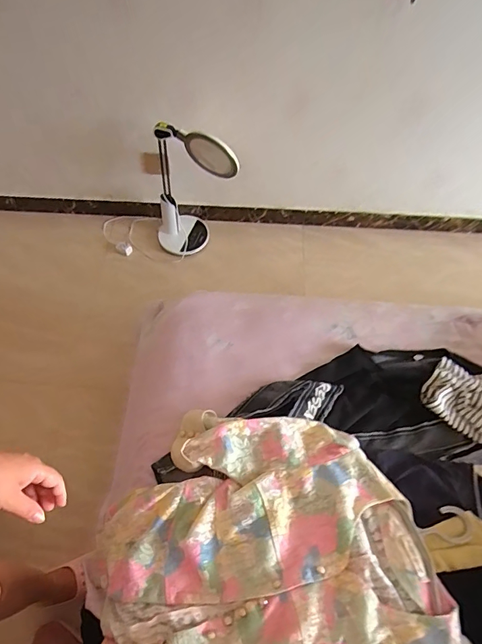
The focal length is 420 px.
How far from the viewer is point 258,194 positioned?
5.199 feet

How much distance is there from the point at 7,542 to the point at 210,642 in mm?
731

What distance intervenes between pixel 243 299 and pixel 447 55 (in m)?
0.84

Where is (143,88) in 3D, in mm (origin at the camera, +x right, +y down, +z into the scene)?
(-274, -637, 1184)

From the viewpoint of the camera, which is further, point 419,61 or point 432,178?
point 432,178

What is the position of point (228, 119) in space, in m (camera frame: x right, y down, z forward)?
(-0.043, -0.598, 1.301)

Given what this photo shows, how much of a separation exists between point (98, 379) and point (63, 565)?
57.4cm

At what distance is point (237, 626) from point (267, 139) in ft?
4.31

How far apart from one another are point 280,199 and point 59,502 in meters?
1.35

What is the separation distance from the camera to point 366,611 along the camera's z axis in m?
0.60

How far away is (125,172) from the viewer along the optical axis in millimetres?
1577

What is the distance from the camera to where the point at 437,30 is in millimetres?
1131

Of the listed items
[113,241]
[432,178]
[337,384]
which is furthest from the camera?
[113,241]

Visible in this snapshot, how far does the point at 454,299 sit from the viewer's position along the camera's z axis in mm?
1487

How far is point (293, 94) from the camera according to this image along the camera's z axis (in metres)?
1.27

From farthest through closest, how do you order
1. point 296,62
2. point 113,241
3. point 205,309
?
point 113,241
point 296,62
point 205,309

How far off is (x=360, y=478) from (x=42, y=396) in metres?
1.08

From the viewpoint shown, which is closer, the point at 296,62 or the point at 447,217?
the point at 296,62

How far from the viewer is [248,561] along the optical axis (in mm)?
657

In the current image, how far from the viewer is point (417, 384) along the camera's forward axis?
33.60 inches

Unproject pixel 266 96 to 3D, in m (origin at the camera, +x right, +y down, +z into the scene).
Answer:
(0.066, -0.636, 1.255)

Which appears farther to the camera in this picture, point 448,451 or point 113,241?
point 113,241

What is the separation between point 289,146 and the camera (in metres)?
1.43
